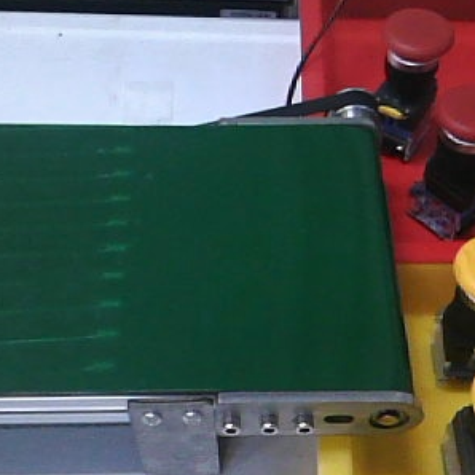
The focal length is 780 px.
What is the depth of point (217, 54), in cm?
51.8
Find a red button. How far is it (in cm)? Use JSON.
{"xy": [418, 34], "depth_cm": 40.9}
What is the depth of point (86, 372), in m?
0.302
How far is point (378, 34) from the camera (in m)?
0.531
